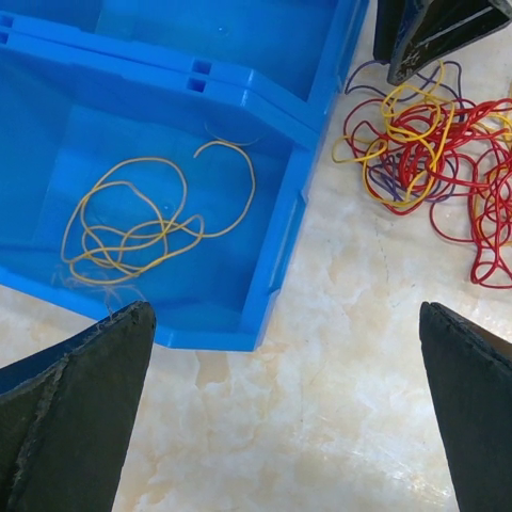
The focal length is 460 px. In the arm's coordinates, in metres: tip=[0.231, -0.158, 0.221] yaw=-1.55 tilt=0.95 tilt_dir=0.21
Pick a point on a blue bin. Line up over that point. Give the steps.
Blue bin: pixel (49, 109)
Where the gripper would land: (351, 297)
Gap right in the picture ≈ -0.237 m
Gap up in the picture ≈ 0.149 m
Picture right, in the arm's axes = (cos(yaw), sin(yaw)) = (cos(-1.55), sin(-1.55)) = (0.021, -1.000)
Picture up, in the arm's axes = (-sin(yaw), cos(yaw)) = (1.000, 0.021)
Move = gap right · picture right + gap up · picture up = -0.237 · (0.021, -1.000) + 0.149 · (1.000, 0.021) = (0.144, 0.240) m
Goal = tip + move = (0.231, -0.158) + (0.144, 0.240) = (0.375, 0.082) m
Distance to move = √(0.144² + 0.240²) = 0.280 m
Already lined up (within 0.02 m)? 0.280 ≥ 0.02, so no
